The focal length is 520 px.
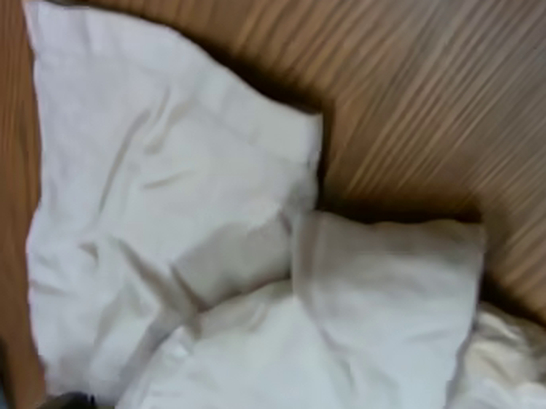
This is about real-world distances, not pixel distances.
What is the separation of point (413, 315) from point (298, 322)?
60 millimetres

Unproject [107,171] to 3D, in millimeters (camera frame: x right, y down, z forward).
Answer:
(-110, -22, 369)

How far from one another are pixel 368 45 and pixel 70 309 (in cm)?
35.9

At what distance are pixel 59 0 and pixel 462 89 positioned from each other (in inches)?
9.08

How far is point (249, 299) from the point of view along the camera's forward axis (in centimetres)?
29.0

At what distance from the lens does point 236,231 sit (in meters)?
0.333

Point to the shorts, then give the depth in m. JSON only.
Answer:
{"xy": [298, 330], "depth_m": 0.258}

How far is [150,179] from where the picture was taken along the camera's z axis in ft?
1.141

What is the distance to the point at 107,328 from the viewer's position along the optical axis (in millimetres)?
431

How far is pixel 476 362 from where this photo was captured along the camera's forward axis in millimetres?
248

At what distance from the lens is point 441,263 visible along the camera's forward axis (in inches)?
8.66

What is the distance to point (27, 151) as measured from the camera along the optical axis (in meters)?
0.409

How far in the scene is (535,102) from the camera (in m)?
0.209

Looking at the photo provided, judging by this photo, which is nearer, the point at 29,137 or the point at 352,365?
the point at 352,365

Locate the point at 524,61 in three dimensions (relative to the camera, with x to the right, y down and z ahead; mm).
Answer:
(104, -59, 204)

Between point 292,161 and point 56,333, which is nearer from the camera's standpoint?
point 292,161

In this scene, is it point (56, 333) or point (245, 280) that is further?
point (56, 333)

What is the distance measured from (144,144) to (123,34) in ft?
0.224
